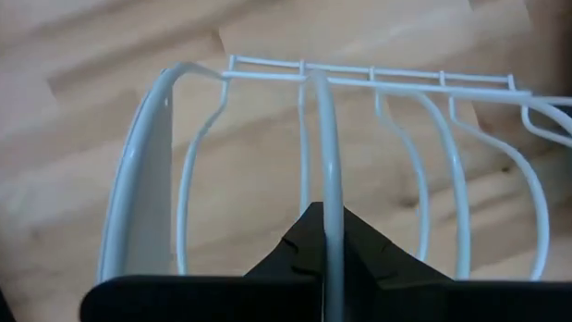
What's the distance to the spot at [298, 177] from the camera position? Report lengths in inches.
12.5 inches.

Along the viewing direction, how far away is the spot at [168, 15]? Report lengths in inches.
12.1 inches.

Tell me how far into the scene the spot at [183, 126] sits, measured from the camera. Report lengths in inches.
12.5 inches.

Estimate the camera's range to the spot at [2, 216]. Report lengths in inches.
13.0 inches.

